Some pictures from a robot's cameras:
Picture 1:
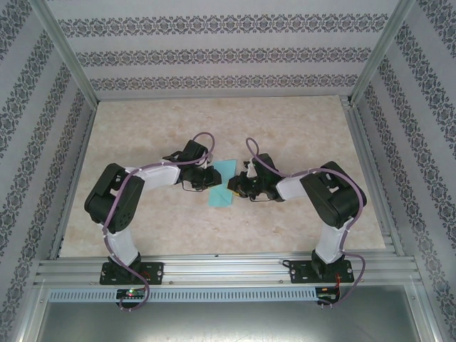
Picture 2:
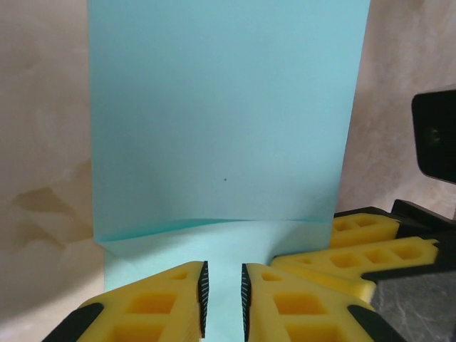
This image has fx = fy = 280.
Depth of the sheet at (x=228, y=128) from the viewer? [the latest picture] approximately 11.2 cm
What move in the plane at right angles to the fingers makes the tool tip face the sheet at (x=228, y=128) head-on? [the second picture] 0.1 cm to the right, 3.9 cm up
